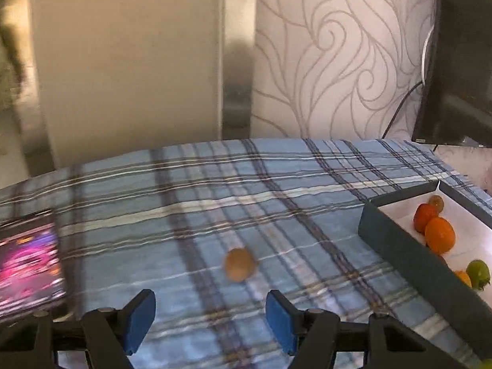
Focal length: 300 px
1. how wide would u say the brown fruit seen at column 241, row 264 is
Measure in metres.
0.026
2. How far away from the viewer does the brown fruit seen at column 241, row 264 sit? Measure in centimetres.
23.1
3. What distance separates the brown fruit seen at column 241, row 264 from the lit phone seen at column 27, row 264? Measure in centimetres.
19.1
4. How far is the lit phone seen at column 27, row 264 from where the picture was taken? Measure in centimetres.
23.3
